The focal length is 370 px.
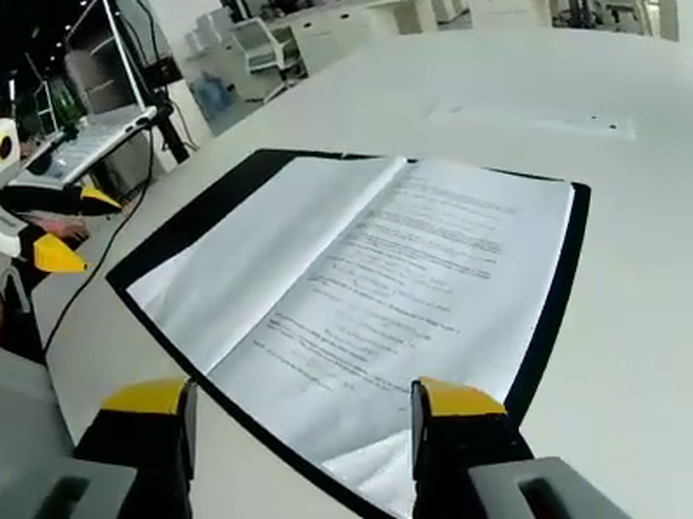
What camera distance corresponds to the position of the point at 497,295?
0.239m

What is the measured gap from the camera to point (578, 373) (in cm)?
18.5

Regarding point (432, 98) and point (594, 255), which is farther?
point (432, 98)

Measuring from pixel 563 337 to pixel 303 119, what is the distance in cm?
56.3

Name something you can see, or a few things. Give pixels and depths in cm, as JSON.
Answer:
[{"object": "folder", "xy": [162, 260], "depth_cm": 40.7}]

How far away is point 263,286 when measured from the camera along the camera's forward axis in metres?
0.313

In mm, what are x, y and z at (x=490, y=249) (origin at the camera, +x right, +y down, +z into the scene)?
(112, -6, 270)

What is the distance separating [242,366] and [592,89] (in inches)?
23.10

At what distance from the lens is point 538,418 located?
0.176 meters

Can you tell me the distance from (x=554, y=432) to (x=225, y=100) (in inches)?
166.53

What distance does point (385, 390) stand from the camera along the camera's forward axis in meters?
0.209

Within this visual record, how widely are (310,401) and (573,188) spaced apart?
0.291m

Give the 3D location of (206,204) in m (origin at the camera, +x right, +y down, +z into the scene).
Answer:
(-0.195, -0.076, 0.483)

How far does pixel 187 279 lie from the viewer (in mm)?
357

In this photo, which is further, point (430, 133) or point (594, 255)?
point (430, 133)

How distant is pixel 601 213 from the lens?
26.5 centimetres

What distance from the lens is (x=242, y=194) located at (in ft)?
1.555

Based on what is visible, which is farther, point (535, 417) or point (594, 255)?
point (594, 255)
